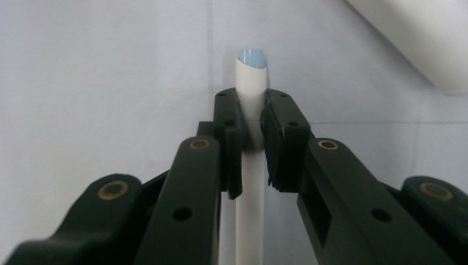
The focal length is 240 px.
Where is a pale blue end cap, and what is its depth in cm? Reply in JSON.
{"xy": [251, 56], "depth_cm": 10.0}
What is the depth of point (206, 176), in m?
0.067
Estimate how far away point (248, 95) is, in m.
0.095
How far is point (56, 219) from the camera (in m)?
0.123
